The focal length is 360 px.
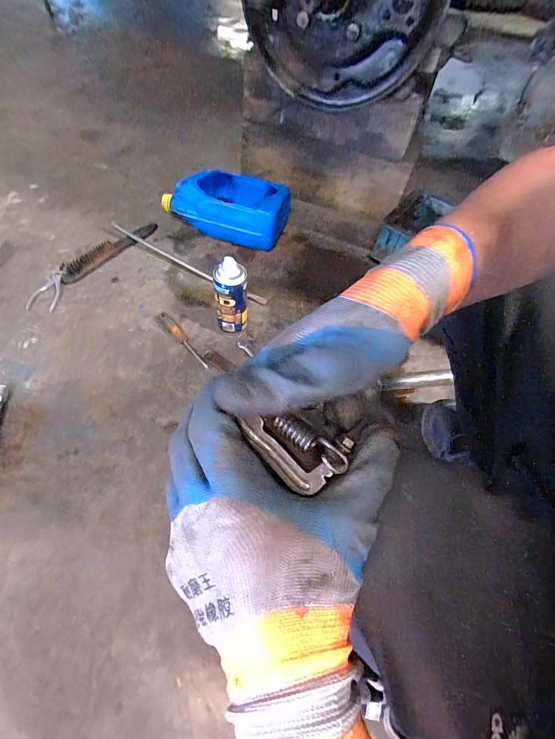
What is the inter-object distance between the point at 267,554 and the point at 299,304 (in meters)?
0.768

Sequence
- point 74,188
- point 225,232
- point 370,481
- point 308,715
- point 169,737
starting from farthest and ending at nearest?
point 74,188
point 225,232
point 169,737
point 370,481
point 308,715

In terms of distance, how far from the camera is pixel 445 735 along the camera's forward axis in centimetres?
21.2

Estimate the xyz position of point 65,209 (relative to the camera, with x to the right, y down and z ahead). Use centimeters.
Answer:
(-59.2, -44.8, 99.5)

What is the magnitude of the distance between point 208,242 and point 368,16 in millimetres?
564

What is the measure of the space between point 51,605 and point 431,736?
0.512 m

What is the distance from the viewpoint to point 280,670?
15.4 cm

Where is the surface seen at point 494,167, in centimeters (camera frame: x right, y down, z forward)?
(84.8, -79.2, 139.7)

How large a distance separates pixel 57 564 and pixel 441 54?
3.540ft

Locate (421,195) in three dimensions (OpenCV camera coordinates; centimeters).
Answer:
(38.5, -46.3, 95.2)

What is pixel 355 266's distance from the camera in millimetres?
983

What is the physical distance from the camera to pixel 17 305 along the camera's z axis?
0.791 metres

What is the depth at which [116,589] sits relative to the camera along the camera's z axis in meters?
0.512

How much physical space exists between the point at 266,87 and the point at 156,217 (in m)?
0.436

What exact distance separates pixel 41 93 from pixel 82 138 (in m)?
0.455

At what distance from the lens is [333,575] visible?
16.9cm

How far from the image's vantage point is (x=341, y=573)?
6.71 inches

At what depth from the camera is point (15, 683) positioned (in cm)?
45.5

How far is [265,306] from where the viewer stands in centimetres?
84.4

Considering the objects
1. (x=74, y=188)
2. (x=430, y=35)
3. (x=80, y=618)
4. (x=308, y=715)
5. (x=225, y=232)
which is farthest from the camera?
(x=74, y=188)

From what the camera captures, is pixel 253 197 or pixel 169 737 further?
pixel 253 197

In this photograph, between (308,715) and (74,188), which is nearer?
(308,715)

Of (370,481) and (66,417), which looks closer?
(370,481)
